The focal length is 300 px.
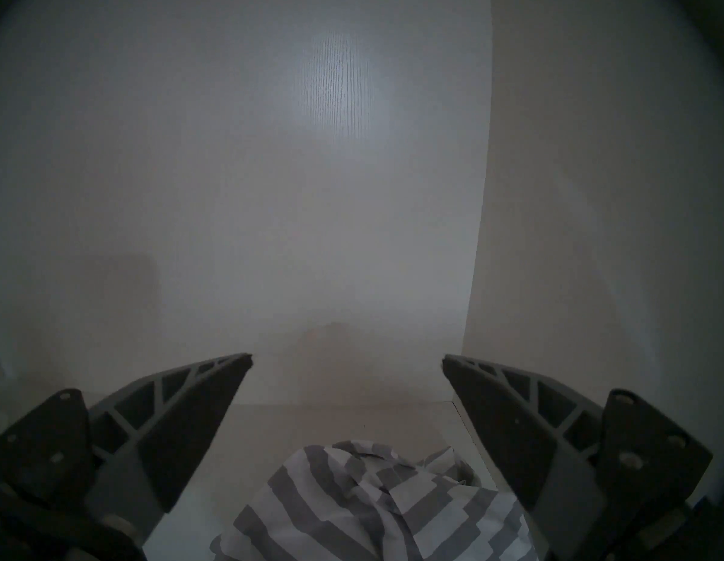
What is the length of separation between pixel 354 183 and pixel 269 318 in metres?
0.235

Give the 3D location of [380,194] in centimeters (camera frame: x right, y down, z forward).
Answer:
(2.5, -11.7, 39.8)

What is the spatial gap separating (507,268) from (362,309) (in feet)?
0.686

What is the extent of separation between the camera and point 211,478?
345 millimetres

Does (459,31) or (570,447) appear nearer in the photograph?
(570,447)

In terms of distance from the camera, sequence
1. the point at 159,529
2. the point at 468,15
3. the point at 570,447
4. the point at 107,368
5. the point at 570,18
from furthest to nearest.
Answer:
the point at 107,368 → the point at 468,15 → the point at 159,529 → the point at 570,18 → the point at 570,447

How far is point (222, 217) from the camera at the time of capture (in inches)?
15.27

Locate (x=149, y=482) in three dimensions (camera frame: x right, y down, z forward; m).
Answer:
(-0.048, 0.046, 0.055)

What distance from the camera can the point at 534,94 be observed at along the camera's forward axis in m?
0.283

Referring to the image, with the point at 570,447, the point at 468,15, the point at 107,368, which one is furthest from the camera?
the point at 107,368

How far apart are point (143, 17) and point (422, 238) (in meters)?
0.505

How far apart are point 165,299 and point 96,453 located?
1.448 feet

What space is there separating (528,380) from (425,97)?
15.45 inches

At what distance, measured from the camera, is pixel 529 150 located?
12.03 inches

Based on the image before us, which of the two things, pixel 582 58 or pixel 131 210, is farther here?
pixel 131 210

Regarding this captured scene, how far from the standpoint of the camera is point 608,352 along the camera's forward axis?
20.7cm

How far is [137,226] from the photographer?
379 millimetres

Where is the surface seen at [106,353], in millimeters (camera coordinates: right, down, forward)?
(-439, 128, 434)

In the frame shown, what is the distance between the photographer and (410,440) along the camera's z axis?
17.00 inches

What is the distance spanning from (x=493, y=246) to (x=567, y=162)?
154mm

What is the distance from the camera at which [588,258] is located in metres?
0.231

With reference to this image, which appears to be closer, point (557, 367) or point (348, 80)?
point (557, 367)

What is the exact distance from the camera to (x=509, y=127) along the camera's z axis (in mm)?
338
